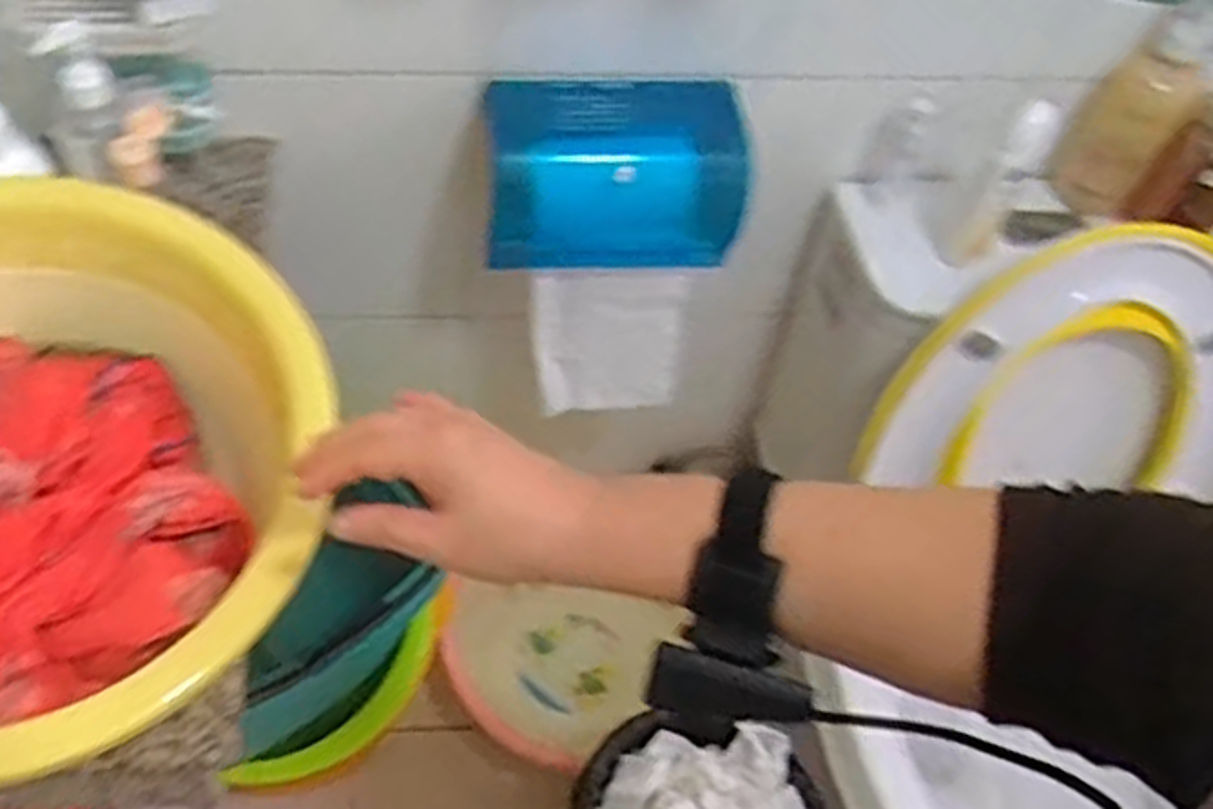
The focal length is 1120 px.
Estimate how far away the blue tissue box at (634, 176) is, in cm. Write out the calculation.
Edges: (487, 171), (753, 171)
True size ≈ 24.2 cm
Size in pixels = 753 - 487 = 266 px
Distance = focal length · true size / size in pixels = 1120 · 24.2 / 266 = 101.9 cm
